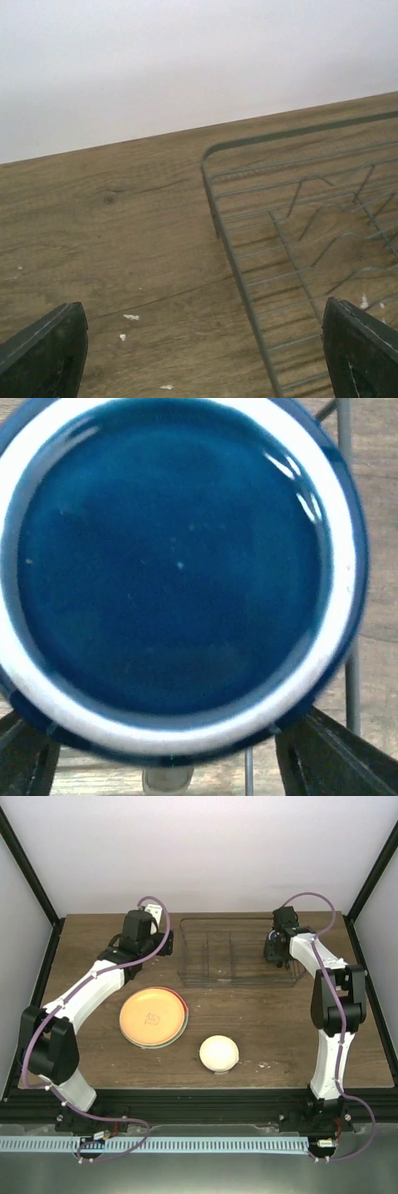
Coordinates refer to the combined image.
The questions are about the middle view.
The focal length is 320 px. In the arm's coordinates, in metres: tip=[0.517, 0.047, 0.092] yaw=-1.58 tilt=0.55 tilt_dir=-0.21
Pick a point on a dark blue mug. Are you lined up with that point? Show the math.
Dark blue mug: at (165, 564)
Where the gripper would land: (150, 678)
Offset right in the image ≈ -0.005 m (measured in the arm's xy plane; from this camera angle, the point appears right of the landing spot)
Offset up in the image ≈ 0.037 m
Image right, in the arm's axes = (cos(yaw), sin(yaw)) = (cos(-1.58), sin(-1.58)) = (-0.009, -1.000)
Image up, in the arm's axes = (-sin(yaw), cos(yaw)) = (1.000, -0.009)
Move = offset right × image right + offset up × image up = -0.005 × (-0.009, -1.000) + 0.037 × (1.000, -0.009) = (0.037, 0.005) m
Goal = tip + move = (0.517, 0.047) + (0.037, 0.005) = (0.554, 0.052) m
Length of the move = √(0.037² + 0.005²) = 0.037 m
Lined up (within 0.02 m)? 0.037 ≥ 0.02, so no
